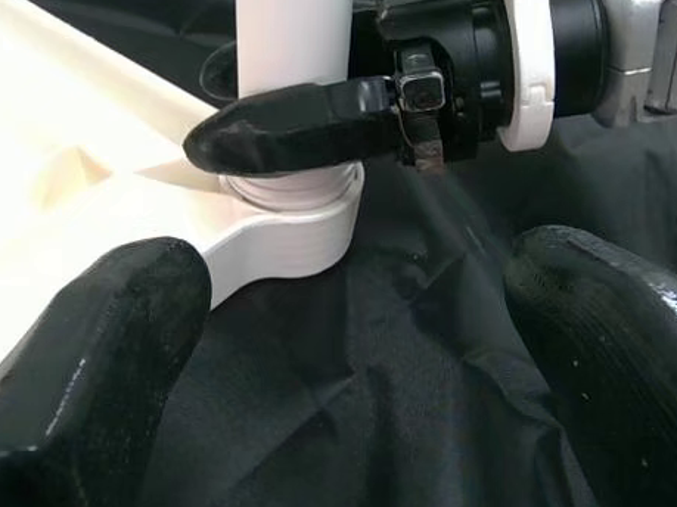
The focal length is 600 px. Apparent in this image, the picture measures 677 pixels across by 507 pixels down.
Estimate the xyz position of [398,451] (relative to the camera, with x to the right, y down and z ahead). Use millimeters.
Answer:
(18, 58, 184)

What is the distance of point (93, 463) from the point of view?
2.40 inches

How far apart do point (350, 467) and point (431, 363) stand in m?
0.044

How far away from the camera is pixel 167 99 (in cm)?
23.9

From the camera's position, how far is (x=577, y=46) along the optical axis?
174 millimetres

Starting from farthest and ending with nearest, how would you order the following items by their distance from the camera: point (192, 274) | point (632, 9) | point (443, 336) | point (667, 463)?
point (443, 336)
point (632, 9)
point (192, 274)
point (667, 463)

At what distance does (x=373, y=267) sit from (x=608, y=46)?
0.351 ft

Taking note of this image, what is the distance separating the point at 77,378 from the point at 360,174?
172mm

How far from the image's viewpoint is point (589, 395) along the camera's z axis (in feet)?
0.256

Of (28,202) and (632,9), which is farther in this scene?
(28,202)

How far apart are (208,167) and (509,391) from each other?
12.0cm

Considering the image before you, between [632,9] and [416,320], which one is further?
[416,320]

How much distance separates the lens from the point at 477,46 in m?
0.170

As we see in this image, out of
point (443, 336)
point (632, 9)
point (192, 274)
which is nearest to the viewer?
point (192, 274)

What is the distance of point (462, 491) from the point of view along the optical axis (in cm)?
17.8

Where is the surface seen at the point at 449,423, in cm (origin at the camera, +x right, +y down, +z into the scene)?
(3.3, 5.1, 18.9)

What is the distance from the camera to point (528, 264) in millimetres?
93

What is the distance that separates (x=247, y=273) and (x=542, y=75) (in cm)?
11.7

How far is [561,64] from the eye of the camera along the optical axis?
0.575ft

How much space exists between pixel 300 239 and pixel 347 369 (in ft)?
0.155

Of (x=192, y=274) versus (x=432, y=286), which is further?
(x=432, y=286)

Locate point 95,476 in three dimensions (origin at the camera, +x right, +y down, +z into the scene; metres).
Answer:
(-0.025, 0.023, 0.062)

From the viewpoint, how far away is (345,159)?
0.184m
